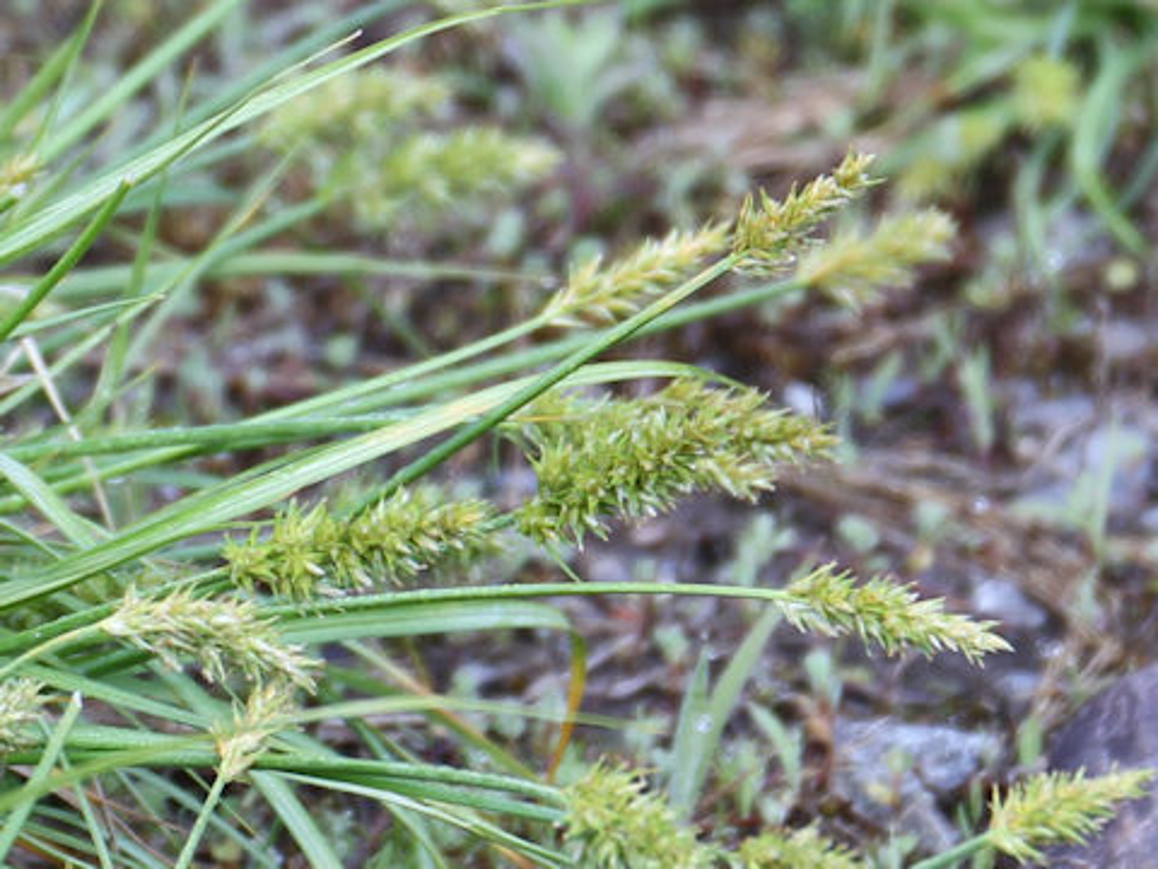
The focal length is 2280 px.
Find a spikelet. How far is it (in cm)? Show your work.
Pixel: (657, 455)
Edge pixels: (519, 510), (821, 426)
Size in pixels = √((821 - 519)² + (510 - 426)²) = 313 px
True size ≈ 3.7 cm
Distance from the camera = focal length · true size / size in pixels = 2280 · 3.7 / 313 = 27.0 cm
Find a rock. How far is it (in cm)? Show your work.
Pixel: (908, 773)
Edge pixels: (838, 766), (992, 761)
Size in pixels = √((992 - 838)² + (766 - 761)²) = 154 px
True size ≈ 2.2 cm
Distance from the camera = focal length · true size / size in pixels = 2280 · 2.2 / 154 = 32.6 cm
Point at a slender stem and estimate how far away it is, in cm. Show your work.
Pixel: (519, 597)
Edge pixels: (264, 607), (790, 592)
Size in pixels = √((790 - 264)² + (607 - 592)²) = 526 px
True size ≈ 6.3 cm
Distance from the camera = focal length · true size / size in pixels = 2280 · 6.3 / 526 = 27.3 cm
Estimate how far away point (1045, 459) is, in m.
0.400
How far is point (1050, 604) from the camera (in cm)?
36.6
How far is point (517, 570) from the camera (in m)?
0.362
